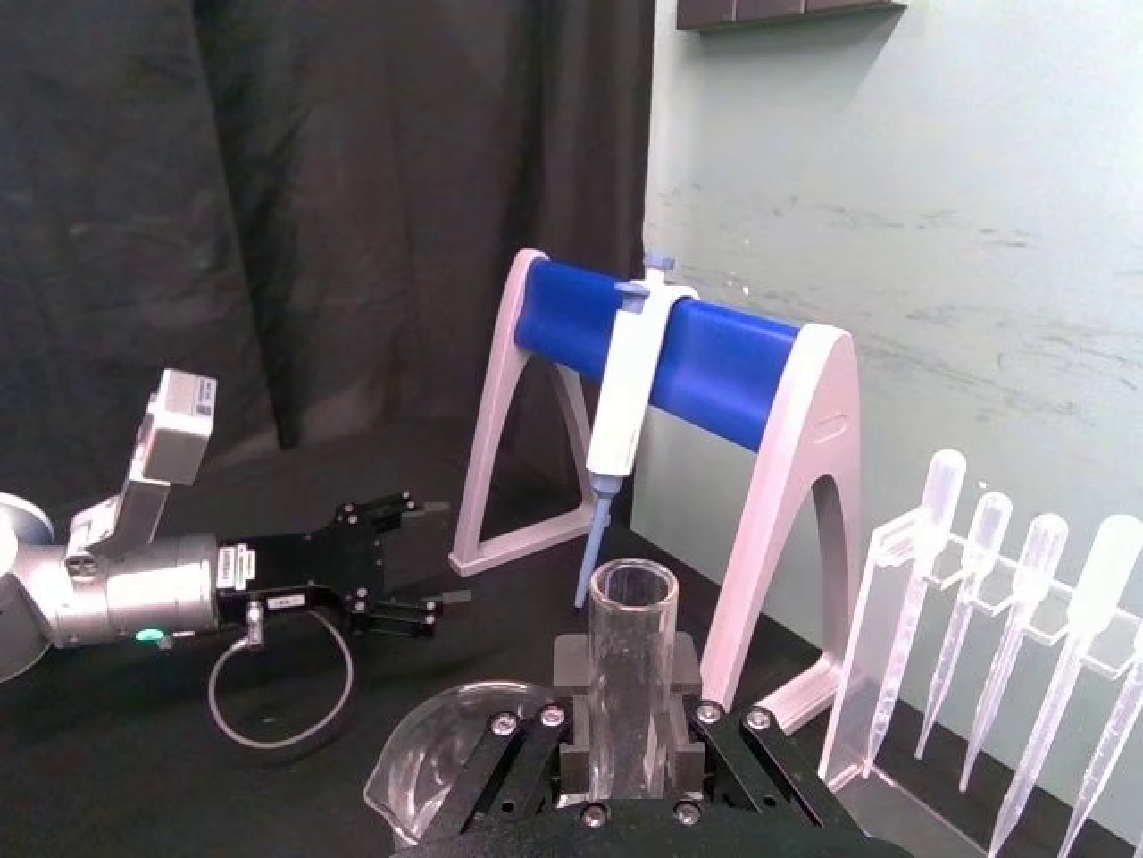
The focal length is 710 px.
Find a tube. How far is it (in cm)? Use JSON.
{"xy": [633, 590], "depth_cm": 14.4}
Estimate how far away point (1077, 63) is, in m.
0.559
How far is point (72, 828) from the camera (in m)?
0.395
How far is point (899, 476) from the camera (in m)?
0.769
